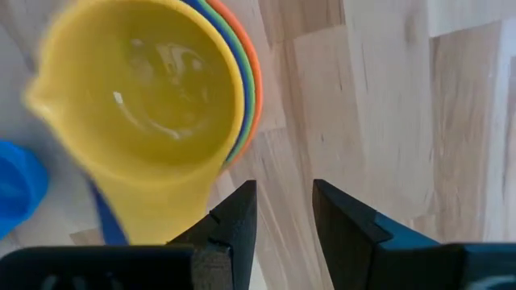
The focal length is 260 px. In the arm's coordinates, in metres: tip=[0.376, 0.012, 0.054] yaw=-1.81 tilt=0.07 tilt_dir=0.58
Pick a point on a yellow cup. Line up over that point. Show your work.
Yellow cup: pixel (146, 113)
Where the gripper would land: (284, 144)
Gap right in the image ~ -0.073 m
Gap up in the image ~ 0.024 m
Image right, in the arm's axes = (cos(yaw), sin(yaw)) = (cos(-1.81), sin(-1.81)) = (-0.237, -0.972)
Image up, in the arm's axes = (-sin(yaw), cos(yaw)) = (0.972, -0.237)
Move = gap right * image right + gap up * image up = -0.073 * (-0.237, -0.972) + 0.024 * (0.972, -0.237) = (0.041, 0.065) m
New position = tip + move = (0.376, 0.012) + (0.041, 0.065) = (0.417, 0.077) m
Distance to move = sqrt(0.041**2 + 0.065**2) = 0.077 m
Lined up already (within 0.02 m)? 0.077 >= 0.02, so no
